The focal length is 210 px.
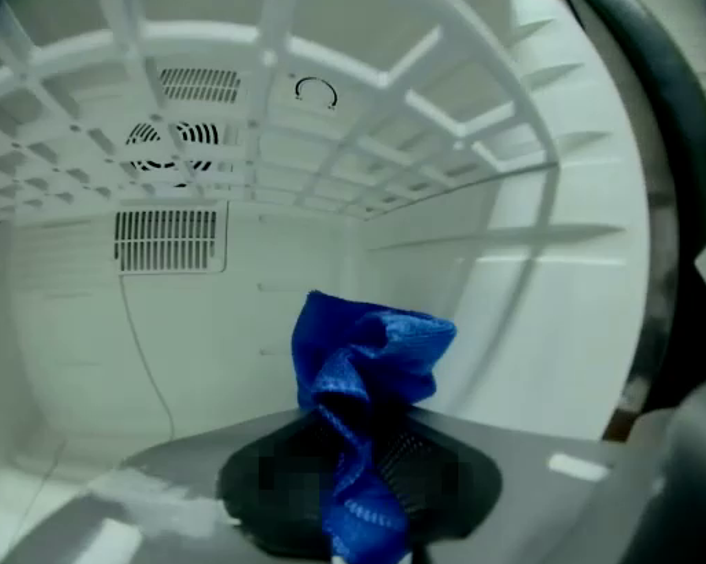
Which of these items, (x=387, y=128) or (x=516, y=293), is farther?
(x=387, y=128)

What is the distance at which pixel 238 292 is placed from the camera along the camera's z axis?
171 millimetres

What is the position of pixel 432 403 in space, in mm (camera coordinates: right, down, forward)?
(50, 75, 112)

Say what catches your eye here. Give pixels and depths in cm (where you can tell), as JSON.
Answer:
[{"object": "wire shelf", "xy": [248, 120]}, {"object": "blue cloth", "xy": [365, 395]}, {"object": "white back wall", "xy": [68, 340]}, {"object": "side wall", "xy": [508, 297], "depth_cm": 7.9}]

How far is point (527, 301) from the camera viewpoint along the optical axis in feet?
0.235

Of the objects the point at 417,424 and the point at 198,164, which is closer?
the point at 417,424

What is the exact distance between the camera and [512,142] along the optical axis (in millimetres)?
73

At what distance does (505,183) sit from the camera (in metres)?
0.079

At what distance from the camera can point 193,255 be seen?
0.152 m

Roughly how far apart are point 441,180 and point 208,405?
0.848 ft

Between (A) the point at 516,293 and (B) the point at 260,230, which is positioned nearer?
(A) the point at 516,293

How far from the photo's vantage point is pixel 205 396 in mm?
155

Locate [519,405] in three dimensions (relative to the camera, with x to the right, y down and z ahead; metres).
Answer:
(0.076, 0.054, 0.069)

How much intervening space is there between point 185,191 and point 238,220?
0.170ft

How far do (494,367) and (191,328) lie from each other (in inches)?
8.65

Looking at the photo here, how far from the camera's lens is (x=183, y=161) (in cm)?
7.7

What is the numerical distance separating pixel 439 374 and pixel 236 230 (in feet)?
0.635

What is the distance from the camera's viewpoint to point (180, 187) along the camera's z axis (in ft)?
0.409
